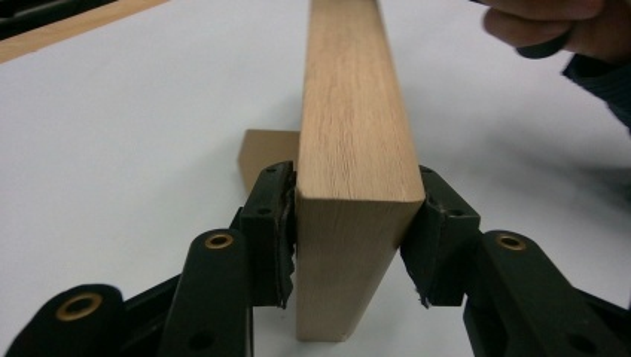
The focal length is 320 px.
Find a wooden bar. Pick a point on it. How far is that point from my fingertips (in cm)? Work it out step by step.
Where the fingertips would meet: pixel (343, 200), depth ≈ 11.4 cm
Wooden bar: pixel (360, 197), depth ≈ 6.1 cm
Ahead = object depth − fingertip depth = 6.1 − 11.4 = -5.3 cm
Right of the fingertips ≈ -0.1 cm
Down from the fingertips ≈ -0.4 cm
Straight-line distance = √(ahead² + right² + down²) = √((-5.3)² + (-0.1)² + (-0.4)²) = 5.3 cm
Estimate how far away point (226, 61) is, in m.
0.314
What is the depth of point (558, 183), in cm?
22.6
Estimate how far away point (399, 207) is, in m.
0.063
